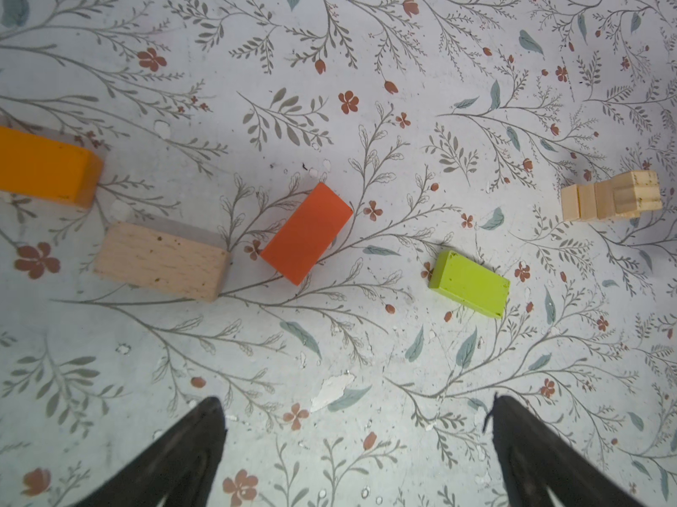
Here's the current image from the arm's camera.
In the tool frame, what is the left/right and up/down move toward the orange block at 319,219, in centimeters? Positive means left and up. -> [2.6, 2.1]
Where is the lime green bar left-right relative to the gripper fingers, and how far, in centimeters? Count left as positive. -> -7.7
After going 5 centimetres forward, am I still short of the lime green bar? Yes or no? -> yes
